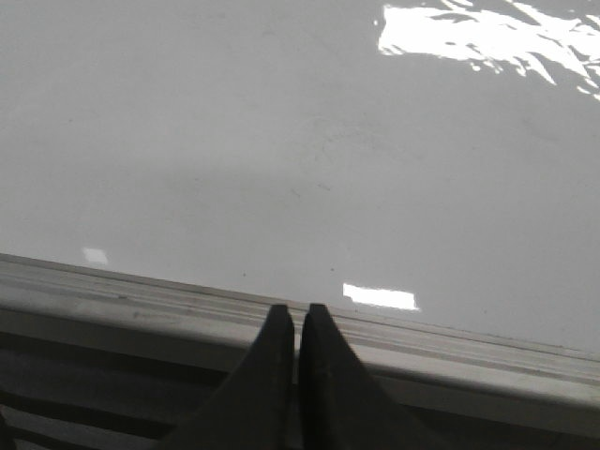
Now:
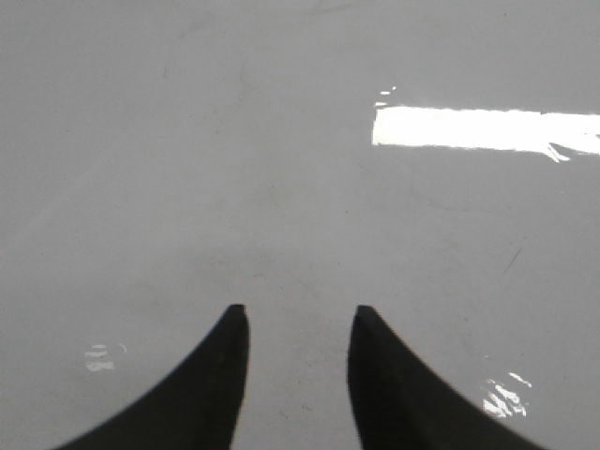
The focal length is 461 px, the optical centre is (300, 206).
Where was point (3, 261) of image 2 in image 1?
out of view
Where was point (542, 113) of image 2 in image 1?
out of view
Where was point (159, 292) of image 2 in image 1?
[143, 52]
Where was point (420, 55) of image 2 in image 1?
out of view
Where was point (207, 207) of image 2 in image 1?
out of view
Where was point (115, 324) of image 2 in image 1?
[88, 88]
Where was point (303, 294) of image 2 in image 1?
[324, 63]
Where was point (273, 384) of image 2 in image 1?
[283, 167]
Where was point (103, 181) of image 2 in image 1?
out of view
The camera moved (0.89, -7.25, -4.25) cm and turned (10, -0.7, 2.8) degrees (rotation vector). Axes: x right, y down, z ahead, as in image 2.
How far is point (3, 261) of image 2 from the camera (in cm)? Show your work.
In image 1: out of view, so can't triangulate
Depth by eye ≈ 26.2 cm
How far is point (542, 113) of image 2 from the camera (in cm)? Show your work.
In image 1: out of view, so can't triangulate
Depth by eye ≈ 26.1 cm
